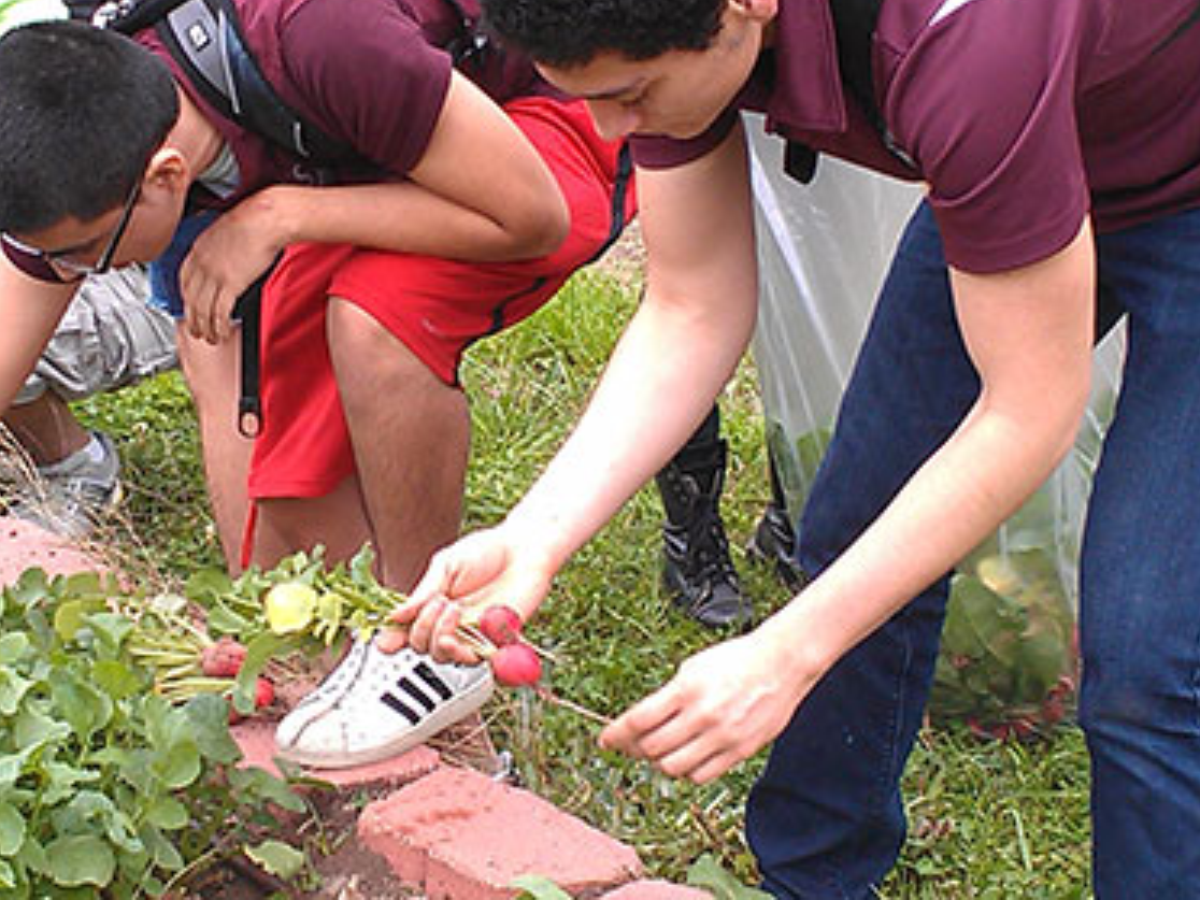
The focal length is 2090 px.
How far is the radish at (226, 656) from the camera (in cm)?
237.9
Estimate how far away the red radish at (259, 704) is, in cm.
251.6
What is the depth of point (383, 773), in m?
2.434
